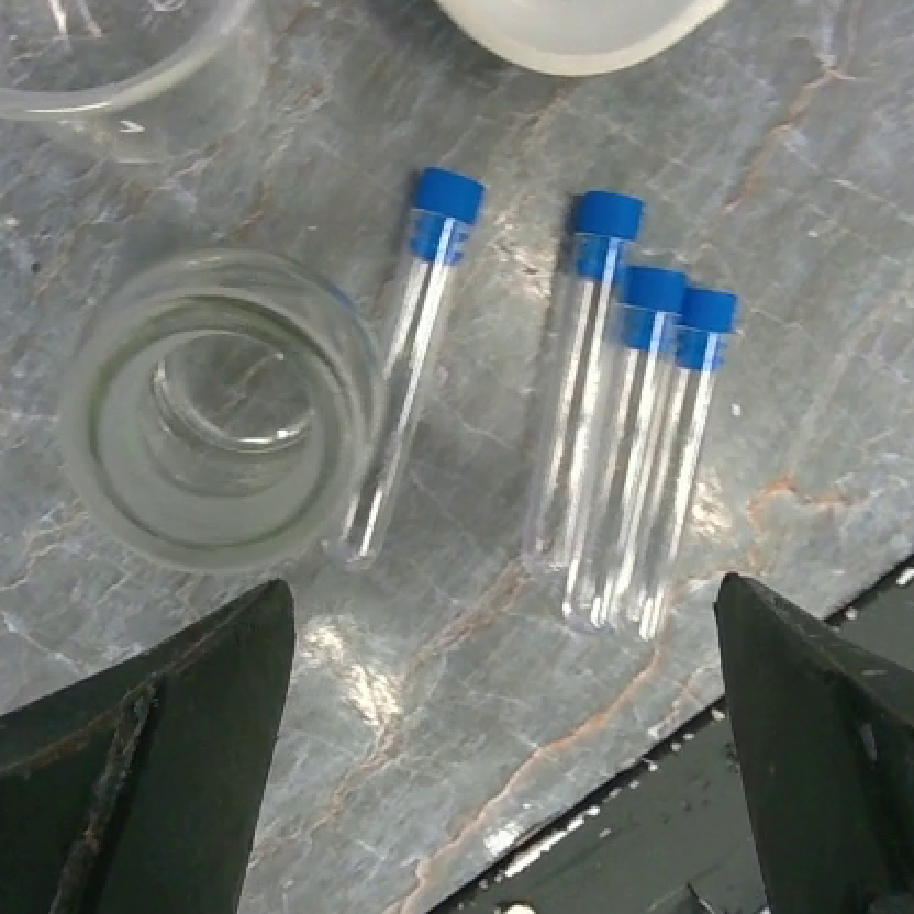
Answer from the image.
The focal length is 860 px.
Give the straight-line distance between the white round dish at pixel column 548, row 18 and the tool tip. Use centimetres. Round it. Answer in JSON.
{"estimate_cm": 11}
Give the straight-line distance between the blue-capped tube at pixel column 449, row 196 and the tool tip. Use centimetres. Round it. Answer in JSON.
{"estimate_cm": 8}
